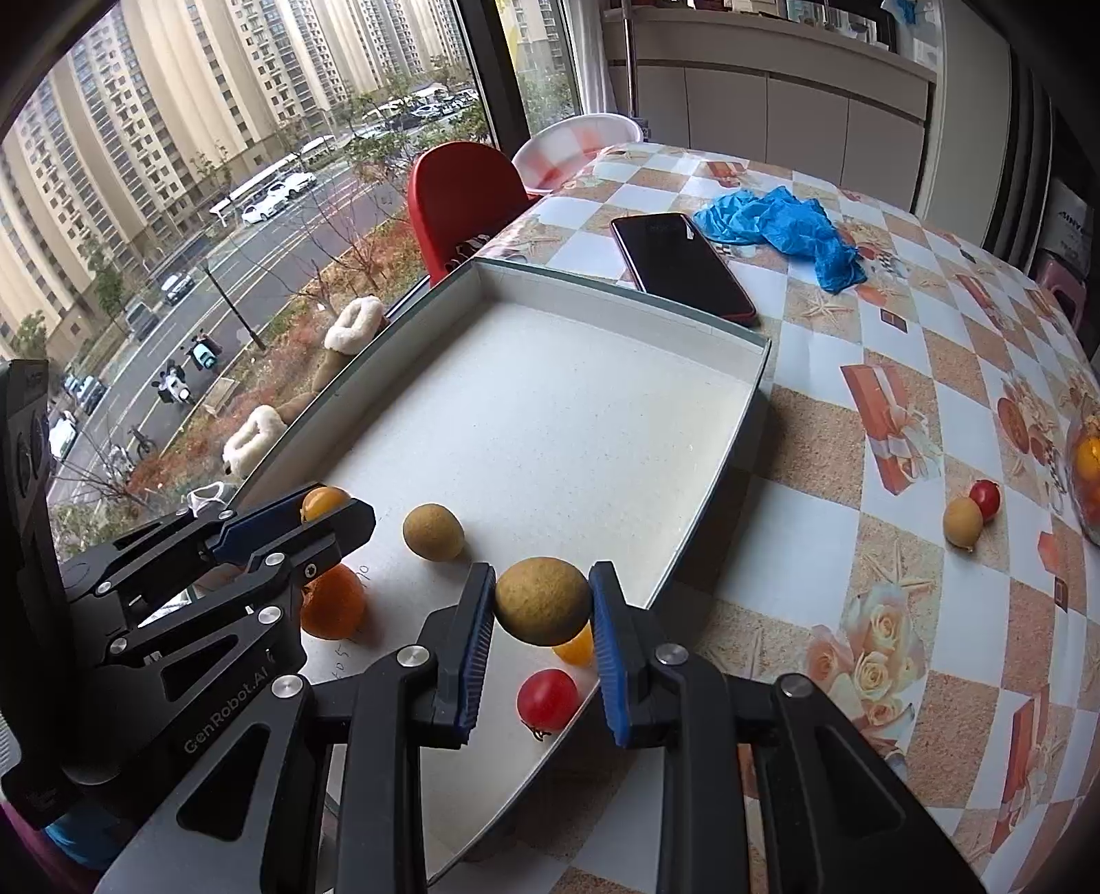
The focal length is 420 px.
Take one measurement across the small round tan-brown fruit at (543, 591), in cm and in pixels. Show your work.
Physical size: about 2.4 cm
Edges: (543, 557), (543, 646)
Apparent size = 646 - 557 = 89 px
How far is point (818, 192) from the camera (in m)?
0.35
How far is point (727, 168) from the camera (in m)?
0.40
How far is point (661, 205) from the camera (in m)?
0.35
